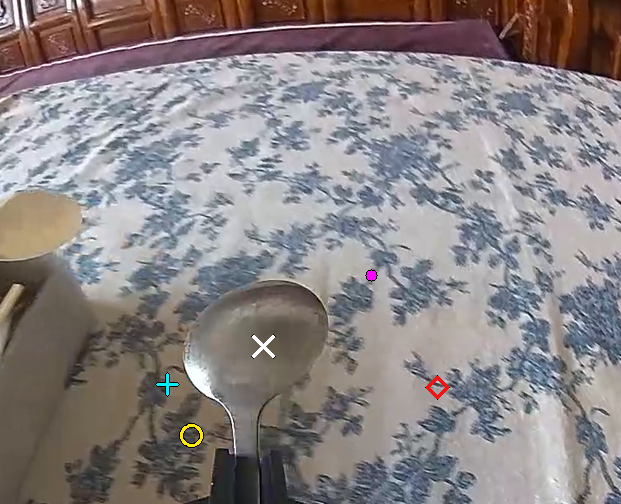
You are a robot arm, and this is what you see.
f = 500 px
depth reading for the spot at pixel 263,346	14 cm
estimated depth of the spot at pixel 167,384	25 cm
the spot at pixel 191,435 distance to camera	23 cm
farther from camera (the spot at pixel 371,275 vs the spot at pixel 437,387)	the spot at pixel 371,275
